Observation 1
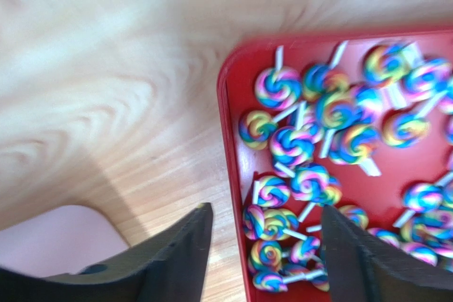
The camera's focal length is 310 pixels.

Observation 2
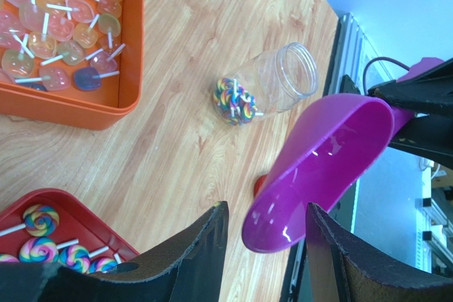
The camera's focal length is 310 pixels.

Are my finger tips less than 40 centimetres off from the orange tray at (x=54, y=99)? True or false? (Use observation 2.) True.
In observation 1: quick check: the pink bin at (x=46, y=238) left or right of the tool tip Measured against the claw, the pink bin at (x=46, y=238) lies left.
